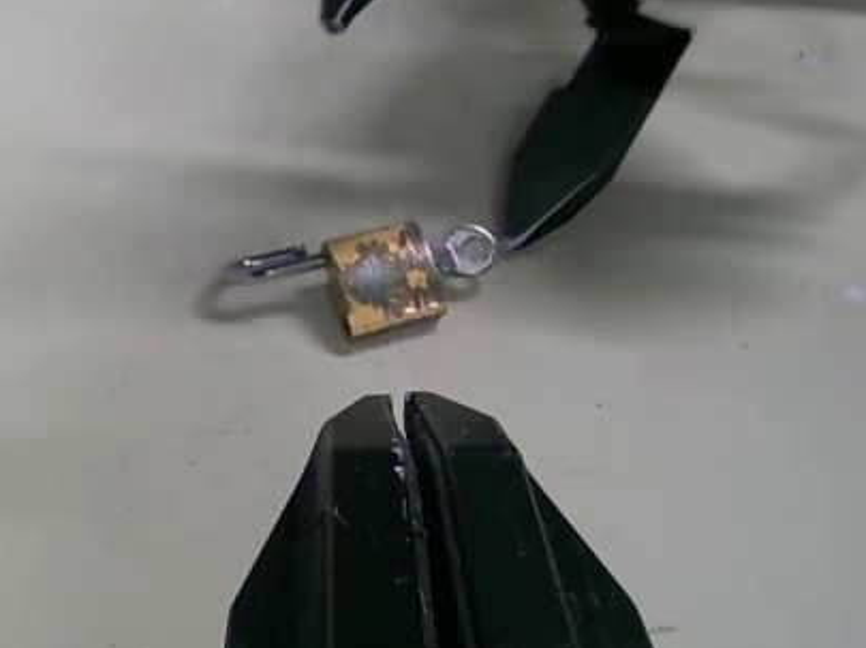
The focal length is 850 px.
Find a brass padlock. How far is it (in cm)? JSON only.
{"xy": [385, 272], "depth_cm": 18.4}
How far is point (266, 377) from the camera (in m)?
0.181
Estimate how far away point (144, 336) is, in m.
0.189
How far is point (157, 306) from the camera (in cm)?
19.4
